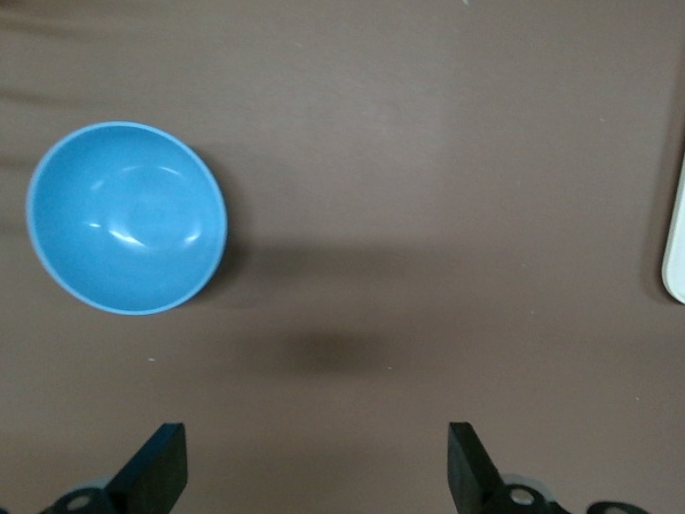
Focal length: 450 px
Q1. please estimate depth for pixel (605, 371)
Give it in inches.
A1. approx. 15.6 inches

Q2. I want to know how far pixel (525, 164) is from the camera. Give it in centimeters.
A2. approx. 36.5 centimeters

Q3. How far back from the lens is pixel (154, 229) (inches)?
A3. approx. 13.9 inches

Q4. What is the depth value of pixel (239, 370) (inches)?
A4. approx. 15.2 inches

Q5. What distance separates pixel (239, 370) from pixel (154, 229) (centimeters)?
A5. approx. 13.9 centimeters

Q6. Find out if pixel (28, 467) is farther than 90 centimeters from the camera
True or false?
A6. false

